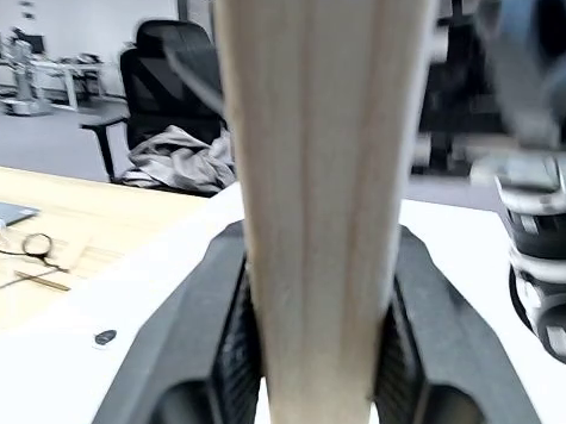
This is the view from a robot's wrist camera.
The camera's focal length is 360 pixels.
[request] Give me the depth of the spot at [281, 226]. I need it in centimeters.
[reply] 5.6 cm
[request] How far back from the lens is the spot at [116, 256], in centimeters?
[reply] 68.4 cm
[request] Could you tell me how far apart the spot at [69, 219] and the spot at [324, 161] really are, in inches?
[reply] 35.2 in
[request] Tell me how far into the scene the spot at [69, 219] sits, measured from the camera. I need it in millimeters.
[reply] 820 mm
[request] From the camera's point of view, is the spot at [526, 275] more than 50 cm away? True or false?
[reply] false
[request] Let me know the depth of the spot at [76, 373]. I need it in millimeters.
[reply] 434 mm
